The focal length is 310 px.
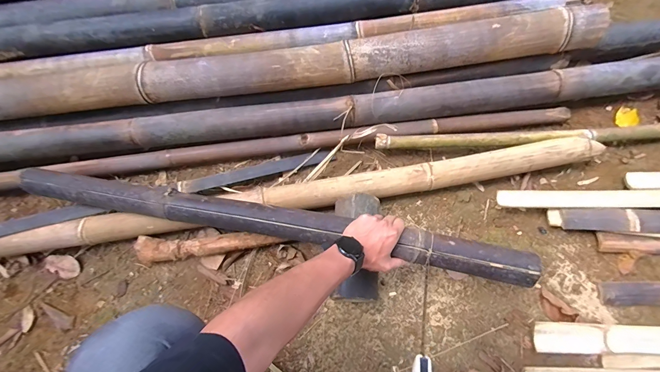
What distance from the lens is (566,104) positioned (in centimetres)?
83.6

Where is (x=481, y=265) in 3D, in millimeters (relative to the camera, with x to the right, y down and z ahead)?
(262, 137, 532)

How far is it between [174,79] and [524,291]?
916mm

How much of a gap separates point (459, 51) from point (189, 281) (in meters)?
0.81

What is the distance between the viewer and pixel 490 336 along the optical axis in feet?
2.08

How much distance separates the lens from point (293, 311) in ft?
1.20

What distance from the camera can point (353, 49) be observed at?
2.330ft

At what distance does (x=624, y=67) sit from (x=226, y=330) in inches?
39.41

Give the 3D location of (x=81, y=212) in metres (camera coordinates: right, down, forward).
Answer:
(-0.575, 0.060, 0.715)

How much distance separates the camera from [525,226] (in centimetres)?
71.2

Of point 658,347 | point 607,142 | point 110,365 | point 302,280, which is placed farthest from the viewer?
point 607,142

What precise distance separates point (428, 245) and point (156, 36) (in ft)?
2.77

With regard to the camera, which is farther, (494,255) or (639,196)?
(639,196)

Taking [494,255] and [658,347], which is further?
[658,347]

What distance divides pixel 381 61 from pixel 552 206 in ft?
1.64

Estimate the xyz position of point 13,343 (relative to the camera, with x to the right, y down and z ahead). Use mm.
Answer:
(-679, 338, 661)

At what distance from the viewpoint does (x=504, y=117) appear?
779 mm

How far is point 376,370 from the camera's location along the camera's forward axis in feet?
2.02

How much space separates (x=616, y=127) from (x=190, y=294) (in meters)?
1.08

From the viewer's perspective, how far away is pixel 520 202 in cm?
67.7

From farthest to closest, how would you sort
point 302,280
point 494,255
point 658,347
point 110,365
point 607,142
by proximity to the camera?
point 607,142, point 658,347, point 494,255, point 302,280, point 110,365

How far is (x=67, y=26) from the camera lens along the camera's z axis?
2.764 feet

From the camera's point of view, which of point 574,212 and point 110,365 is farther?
point 574,212
